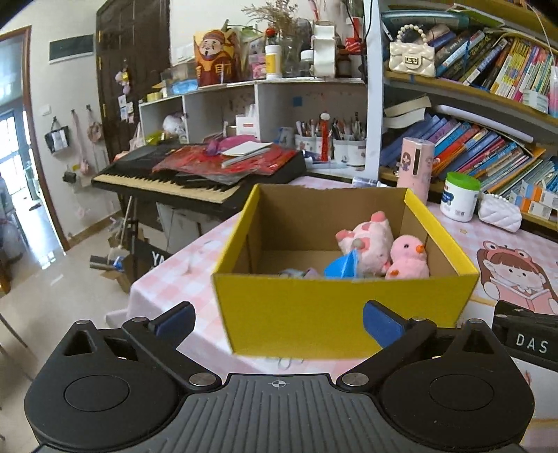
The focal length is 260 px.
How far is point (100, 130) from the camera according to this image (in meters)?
1.863

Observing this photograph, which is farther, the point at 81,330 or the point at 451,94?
the point at 451,94

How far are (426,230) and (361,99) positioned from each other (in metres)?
0.763

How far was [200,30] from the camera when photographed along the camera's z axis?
99.6 centimetres

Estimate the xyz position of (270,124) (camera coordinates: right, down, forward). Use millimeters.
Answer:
(-38, -433, 909)

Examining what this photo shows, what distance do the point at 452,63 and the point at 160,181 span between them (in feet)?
3.155

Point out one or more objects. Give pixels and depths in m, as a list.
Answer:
- yellow cardboard box [334, 314]: 0.217 m
- blue packet [341, 266]: 0.282 m

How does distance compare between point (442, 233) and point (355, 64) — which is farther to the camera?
point (355, 64)

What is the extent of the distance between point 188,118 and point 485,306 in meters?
1.223

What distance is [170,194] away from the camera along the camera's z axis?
0.698 m

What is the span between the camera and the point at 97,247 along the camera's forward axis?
1.893m

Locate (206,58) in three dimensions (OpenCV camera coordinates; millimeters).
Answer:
(-276, -676, 768)

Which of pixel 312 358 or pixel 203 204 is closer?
pixel 312 358

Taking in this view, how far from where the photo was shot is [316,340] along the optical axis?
0.241m

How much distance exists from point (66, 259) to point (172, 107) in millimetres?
1687

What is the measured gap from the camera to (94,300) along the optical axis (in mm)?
1352

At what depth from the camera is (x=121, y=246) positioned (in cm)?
132.9

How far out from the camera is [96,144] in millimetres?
1894
